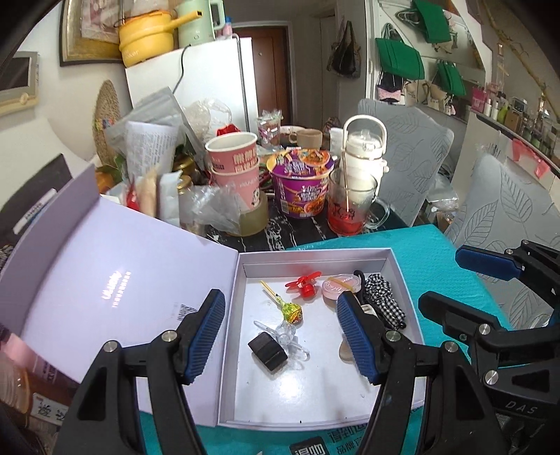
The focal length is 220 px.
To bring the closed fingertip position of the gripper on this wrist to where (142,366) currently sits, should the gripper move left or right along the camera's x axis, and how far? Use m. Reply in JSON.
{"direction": "left", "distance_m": 0.053}

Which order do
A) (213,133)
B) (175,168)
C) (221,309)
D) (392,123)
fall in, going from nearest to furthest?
(221,309) → (175,168) → (213,133) → (392,123)

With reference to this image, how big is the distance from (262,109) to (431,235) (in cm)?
368.2

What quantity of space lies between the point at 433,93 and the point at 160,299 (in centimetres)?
253.1

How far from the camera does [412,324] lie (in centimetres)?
20.8

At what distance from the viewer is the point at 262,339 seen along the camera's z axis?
0.218 meters

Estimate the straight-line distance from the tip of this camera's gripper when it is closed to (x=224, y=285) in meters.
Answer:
0.133

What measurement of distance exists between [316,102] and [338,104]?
2.206 feet

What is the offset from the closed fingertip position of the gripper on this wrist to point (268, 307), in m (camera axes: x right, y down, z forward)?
(-0.014, 0.063, 0.158)

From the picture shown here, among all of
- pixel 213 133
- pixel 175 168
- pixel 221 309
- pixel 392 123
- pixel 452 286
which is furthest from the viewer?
pixel 392 123

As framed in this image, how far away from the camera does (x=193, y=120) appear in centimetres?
47.5

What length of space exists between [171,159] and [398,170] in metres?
0.661

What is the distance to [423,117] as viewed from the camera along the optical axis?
1.708ft

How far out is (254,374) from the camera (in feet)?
0.722

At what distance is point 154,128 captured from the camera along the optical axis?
1.046 feet

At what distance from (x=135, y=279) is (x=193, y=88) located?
2.503 feet

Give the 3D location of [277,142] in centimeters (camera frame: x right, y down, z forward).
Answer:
(-0.4, -31.2, 66.8)

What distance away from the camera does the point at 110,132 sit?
0.331 meters

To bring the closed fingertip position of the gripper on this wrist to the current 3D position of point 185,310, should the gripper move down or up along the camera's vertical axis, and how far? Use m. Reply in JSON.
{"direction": "down", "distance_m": 0.042}

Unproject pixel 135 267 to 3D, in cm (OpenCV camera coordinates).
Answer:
(-15.7, 3.3, 19.6)

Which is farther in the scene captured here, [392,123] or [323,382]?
[392,123]

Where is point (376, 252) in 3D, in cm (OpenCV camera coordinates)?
(14.0, 2.2, 28.6)

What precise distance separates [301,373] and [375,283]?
15.6cm

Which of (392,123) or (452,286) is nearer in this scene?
(452,286)

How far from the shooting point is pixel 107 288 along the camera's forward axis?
163mm

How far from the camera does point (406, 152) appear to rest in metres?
0.575

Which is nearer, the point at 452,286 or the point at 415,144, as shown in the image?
the point at 452,286
